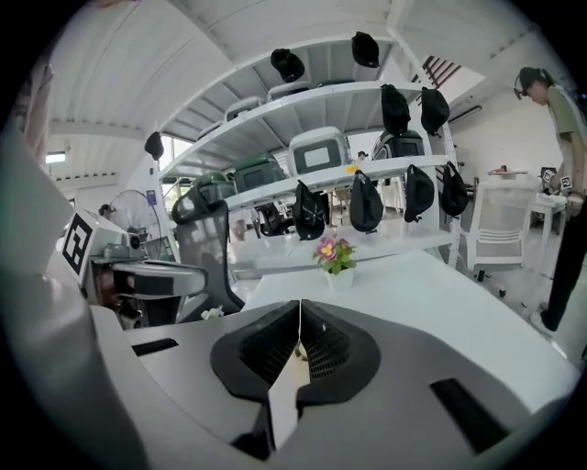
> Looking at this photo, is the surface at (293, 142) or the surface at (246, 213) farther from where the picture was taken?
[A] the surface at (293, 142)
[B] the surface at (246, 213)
B
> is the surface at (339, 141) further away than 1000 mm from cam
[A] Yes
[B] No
B
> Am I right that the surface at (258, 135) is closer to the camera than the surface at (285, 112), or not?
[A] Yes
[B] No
B
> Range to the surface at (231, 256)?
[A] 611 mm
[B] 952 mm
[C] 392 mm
B
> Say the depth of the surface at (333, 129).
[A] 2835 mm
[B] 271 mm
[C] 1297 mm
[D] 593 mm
D
